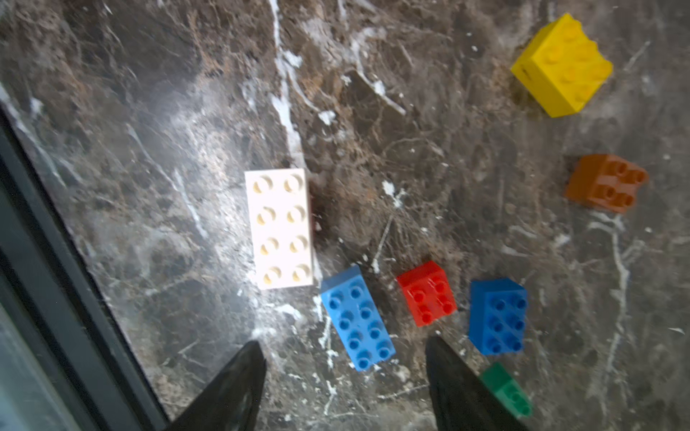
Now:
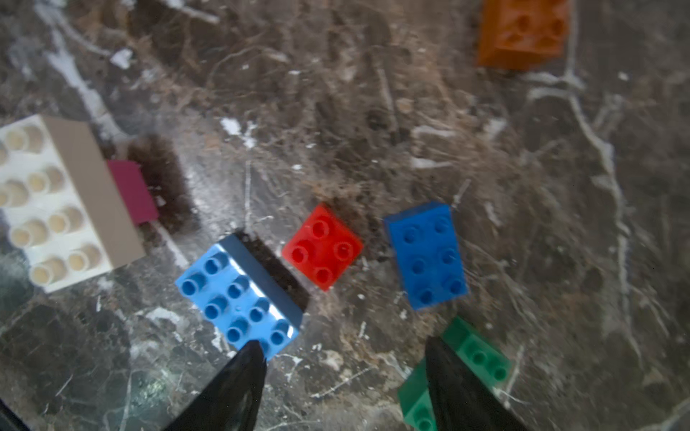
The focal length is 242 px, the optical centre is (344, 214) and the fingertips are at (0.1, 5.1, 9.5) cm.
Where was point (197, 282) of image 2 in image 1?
[339, 300]
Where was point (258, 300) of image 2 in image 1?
[373, 322]
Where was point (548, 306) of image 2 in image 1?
[558, 369]
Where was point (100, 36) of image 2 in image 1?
[316, 96]
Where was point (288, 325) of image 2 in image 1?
[390, 344]
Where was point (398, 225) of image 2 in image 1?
[490, 294]
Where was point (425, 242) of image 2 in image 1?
[507, 311]
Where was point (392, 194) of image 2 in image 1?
[482, 266]
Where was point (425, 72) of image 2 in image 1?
[530, 190]
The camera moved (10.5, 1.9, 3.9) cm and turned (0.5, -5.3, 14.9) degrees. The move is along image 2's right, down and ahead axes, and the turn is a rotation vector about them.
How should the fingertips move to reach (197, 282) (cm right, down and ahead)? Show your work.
Same point in image 1: (339, 300)
Lens distortion: small
With the camera's turn undone = (339, 300) rotated by (-0.5, 5.3, -14.9) degrees = (384, 298)
Disparity in x = 384 - 197 = 187 px
Pixels from centre = 384 - 344 = 40 px
Depth = (focal length * move right - pixels from centre * move ahead) / disparity = (242 * 10.5 - 40 * 3.9) / 187 = (2541 - 156) / 187 = 2385 / 187 = 12.8 cm
Right of the camera: about -7.8 cm
Down from the camera: about 3.3 cm
Offset = (right, down, depth) - fingertips = (-7.8, 3.3, 12.8) - (0.1, 5.1, 9.5) = (-7.9, -1.8, 3.3) cm
Would the fingertips close on that exact spot? no
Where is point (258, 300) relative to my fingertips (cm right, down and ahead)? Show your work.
Same point in image 1: (373, 322)
Lens distortion: small
With the camera's turn undone = (373, 322) rotated by (-0.5, 5.3, -14.9) degrees = (424, 312)
Disparity in x = 424 - 258 = 166 px
Pixels from centre = 424 - 344 = 80 px
Depth = (focal length * move right - pixels from centre * move ahead) / disparity = (242 * 10.5 - 80 * 3.9) / 166 = (2541 - 312) / 166 = 2229 / 166 = 13.4 cm
Right of the camera: about -4.7 cm
Down from the camera: about 4.4 cm
Offset = (right, down, depth) - fingertips = (-4.7, 4.4, 13.4) - (0.1, 5.1, 9.5) = (-4.8, -0.7, 3.9) cm
Would the fingertips close on that exact spot? no
